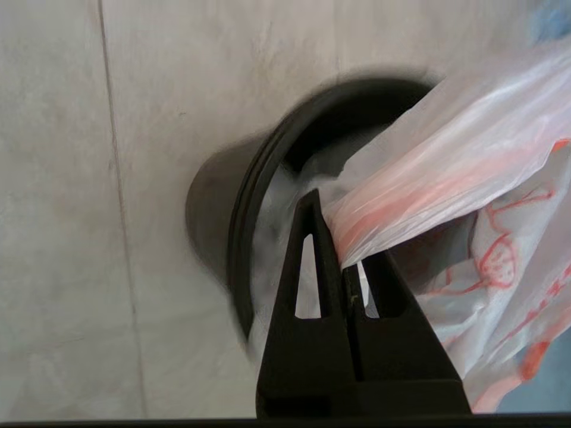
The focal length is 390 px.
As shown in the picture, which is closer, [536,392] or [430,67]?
[430,67]

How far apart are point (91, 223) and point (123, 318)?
117mm

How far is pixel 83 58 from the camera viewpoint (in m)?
0.411

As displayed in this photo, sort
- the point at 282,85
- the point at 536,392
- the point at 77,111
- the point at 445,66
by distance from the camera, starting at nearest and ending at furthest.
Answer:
the point at 77,111 → the point at 282,85 → the point at 445,66 → the point at 536,392

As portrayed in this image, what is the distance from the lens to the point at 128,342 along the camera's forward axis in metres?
0.459

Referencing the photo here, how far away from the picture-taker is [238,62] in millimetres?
485

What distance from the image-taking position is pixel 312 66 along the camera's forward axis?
52.8 centimetres

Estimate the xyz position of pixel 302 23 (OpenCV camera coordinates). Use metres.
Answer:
(0.022, -0.251, 0.510)

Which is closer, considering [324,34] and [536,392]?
[324,34]

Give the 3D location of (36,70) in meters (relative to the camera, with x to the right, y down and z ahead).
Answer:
(-0.251, -0.145, 0.394)

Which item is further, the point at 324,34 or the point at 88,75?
the point at 324,34

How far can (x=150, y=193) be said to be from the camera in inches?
17.95

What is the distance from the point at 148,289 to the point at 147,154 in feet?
0.525

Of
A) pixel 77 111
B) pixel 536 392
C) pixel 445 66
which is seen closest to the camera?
pixel 77 111

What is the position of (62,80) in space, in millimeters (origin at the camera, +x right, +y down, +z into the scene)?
(-231, -138, 405)

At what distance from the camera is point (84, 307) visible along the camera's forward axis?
43.5 centimetres

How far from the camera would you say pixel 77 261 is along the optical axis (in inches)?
16.86

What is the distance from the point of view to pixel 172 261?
18.68 inches

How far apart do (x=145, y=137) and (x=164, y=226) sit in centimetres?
10.6

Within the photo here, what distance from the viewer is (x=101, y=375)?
17.68 inches

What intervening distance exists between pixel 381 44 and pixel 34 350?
1.945ft

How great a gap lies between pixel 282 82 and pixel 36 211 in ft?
1.070

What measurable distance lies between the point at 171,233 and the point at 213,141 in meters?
0.125
